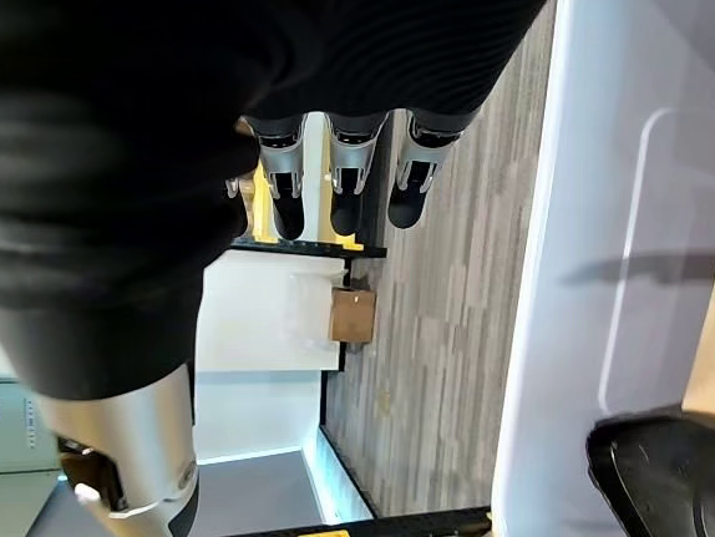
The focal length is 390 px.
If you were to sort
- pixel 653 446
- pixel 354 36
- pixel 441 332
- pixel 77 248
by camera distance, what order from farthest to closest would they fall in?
pixel 441 332 → pixel 653 446 → pixel 354 36 → pixel 77 248

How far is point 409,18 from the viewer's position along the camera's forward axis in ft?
0.23

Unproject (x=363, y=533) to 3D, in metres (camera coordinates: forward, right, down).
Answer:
(0.660, 0.010, 0.463)

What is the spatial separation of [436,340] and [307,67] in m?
1.10

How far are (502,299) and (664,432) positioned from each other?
2.179ft

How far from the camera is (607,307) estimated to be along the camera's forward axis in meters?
0.33

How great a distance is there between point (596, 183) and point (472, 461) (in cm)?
87.9

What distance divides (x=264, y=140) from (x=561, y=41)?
261mm

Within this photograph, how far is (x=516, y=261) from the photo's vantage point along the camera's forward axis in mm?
925

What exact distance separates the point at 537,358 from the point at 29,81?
0.35 m

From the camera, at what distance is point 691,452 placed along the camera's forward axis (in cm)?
28.5

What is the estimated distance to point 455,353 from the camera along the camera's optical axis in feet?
3.48

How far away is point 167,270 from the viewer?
59 millimetres

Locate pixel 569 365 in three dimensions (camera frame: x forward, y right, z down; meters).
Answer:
(0.331, 0.173, 0.080)

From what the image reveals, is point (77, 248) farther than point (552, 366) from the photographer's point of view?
No

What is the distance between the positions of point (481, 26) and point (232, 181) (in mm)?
52

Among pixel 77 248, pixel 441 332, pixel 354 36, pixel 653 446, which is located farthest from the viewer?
pixel 441 332

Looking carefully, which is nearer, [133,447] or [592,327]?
[133,447]

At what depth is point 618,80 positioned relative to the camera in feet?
1.02

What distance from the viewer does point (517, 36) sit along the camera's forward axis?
3.26 inches

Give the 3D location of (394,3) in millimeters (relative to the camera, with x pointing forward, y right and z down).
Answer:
(68, 6, -43)

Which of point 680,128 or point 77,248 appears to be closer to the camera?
point 77,248

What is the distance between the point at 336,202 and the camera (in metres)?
0.18
